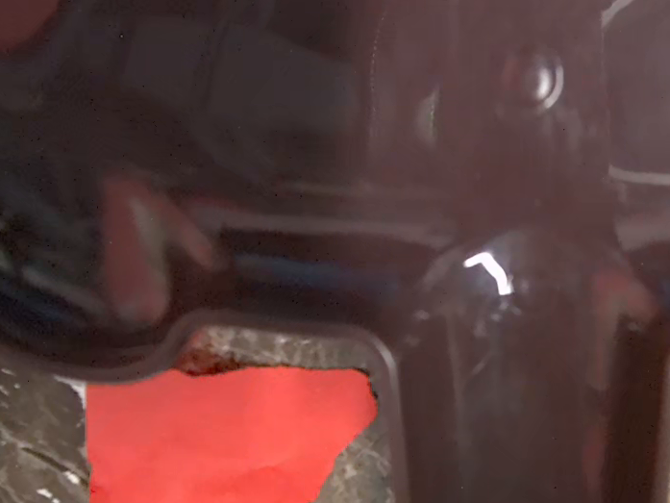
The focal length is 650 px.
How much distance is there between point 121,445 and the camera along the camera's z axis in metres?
0.16

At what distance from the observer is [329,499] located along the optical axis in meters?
0.15

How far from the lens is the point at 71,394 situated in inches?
6.09

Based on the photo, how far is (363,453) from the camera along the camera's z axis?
0.472 feet

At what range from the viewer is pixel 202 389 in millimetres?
145

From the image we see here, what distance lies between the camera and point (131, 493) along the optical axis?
0.17 m

